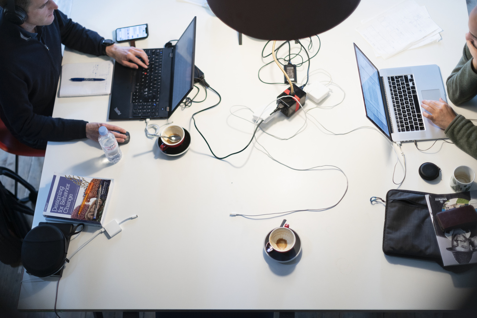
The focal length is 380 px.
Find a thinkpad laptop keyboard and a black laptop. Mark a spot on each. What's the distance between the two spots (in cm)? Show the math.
Thinkpad laptop keyboard: pixel (148, 87), depth: about 165.3 cm
Black laptop: pixel (155, 81), depth: about 165.9 cm
Offset across the image: about 3.7 cm
Depth offset = 165.9 - 165.3 = 0.6 cm
Distance = sqrt(offset across the image^2 + depth offset^2) = sqrt(3.7^2 + 0.6^2) = 3.7 cm
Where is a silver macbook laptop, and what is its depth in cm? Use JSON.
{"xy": [400, 98], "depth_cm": 155.3}
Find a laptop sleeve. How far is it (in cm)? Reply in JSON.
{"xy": [409, 226], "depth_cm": 132.9}
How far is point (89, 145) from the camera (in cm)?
156.2
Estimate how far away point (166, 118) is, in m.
1.60
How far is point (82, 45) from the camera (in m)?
1.74
